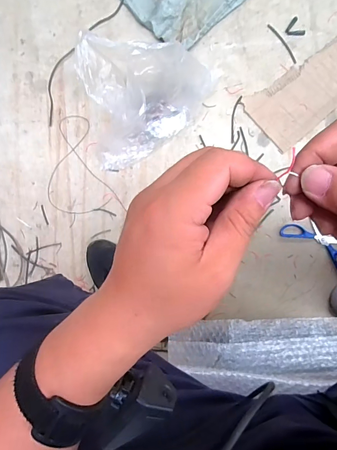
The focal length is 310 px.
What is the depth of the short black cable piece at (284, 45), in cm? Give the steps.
Endpoints: (268, 23), (296, 63)
True size ~ 11.5 cm
Apparent size = sqrt((296 - 268)**2 + (63 - 23)**2) = 49 px
Depth = focal length * true size / apparent size = 310 * 11.5 / 49 = 72.8 cm
